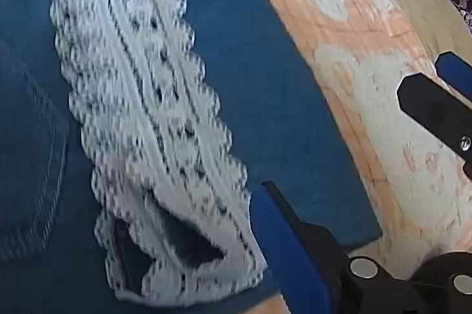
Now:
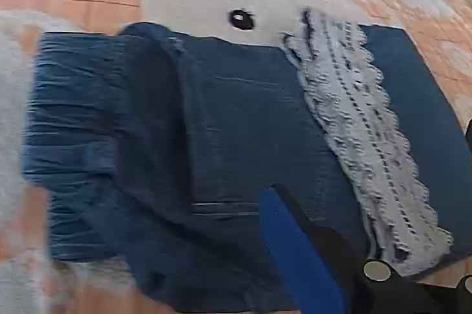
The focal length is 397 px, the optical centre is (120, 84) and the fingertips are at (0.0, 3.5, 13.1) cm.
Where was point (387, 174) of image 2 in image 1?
[162, 153]
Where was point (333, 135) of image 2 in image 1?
[84, 94]
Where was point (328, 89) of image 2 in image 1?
[91, 25]
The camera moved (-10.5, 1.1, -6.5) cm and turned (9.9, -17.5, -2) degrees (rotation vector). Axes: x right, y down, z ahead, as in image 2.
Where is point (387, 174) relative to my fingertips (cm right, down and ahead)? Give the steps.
Same point in image 1: (162, 153)
Lens distortion: too large to triangulate
Depth ≈ 19.9 cm
Right of the camera ≈ 16.4 cm
Down from the camera ≈ 5.6 cm
Offset = (right, down, depth) - fingertips = (16.4, 5.6, 19.9) - (0.0, 3.5, 13.1) = (16.4, 2.1, 6.8) cm
Is that point where the fingertips would close? no
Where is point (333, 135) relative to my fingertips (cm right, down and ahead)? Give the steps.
Same point in image 1: (84, 94)
Lens distortion: too large to triangulate
Depth ≈ 23.0 cm
Right of the camera ≈ 13.8 cm
Down from the camera ≈ 3.4 cm
Offset = (right, down, depth) - fingertips = (13.8, 3.4, 23.0) - (0.0, 3.5, 13.1) = (13.8, -0.1, 9.9) cm
Is that point where the fingertips would close? no
